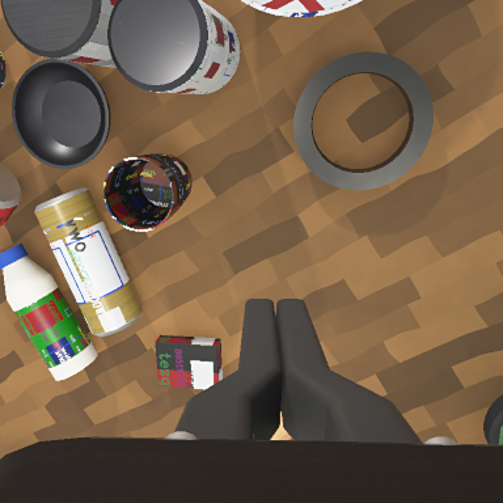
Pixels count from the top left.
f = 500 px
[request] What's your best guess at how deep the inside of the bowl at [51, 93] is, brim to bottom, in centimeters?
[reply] 2.1 centimetres
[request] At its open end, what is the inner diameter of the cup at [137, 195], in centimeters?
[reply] 5.6 centimetres
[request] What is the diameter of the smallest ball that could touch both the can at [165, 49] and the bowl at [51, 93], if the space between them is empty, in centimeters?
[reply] 5.3 centimetres
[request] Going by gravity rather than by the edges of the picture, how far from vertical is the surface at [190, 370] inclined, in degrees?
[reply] 90 deg
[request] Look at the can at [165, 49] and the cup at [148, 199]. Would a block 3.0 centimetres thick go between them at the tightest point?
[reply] Yes
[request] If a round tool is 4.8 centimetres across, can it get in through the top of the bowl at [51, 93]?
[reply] Yes
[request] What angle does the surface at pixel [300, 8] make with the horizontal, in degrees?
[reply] 59 deg
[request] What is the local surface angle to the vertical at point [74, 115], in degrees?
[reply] 90 deg
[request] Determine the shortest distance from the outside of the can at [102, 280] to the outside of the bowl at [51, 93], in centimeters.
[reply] 1.8 centimetres
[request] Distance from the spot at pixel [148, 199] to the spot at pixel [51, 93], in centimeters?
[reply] 13.0 centimetres
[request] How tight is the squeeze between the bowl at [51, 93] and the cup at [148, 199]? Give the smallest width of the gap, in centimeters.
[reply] 3.2 centimetres
